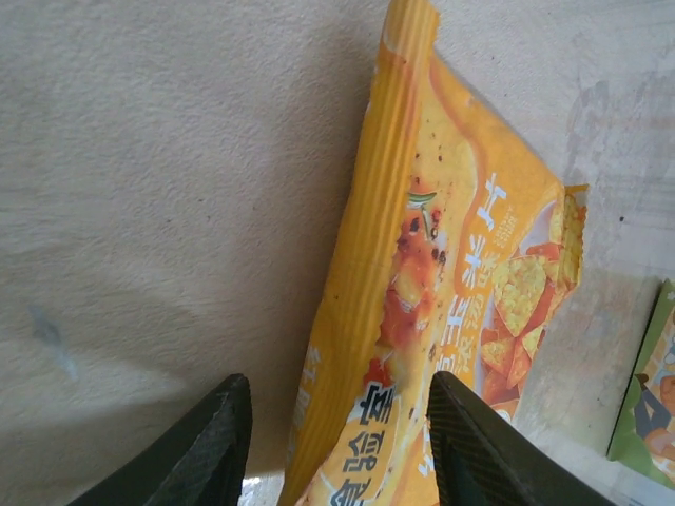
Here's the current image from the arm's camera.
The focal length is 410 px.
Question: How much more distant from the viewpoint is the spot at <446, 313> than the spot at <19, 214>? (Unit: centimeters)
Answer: 5.0 centimeters

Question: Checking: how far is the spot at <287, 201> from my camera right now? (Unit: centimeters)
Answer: 9.6 centimeters

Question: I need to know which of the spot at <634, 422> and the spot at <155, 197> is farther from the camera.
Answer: The spot at <634, 422>

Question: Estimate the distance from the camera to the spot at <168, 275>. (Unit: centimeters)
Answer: 8.0 centimeters

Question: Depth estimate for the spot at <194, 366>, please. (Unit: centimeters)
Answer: 8.8 centimeters

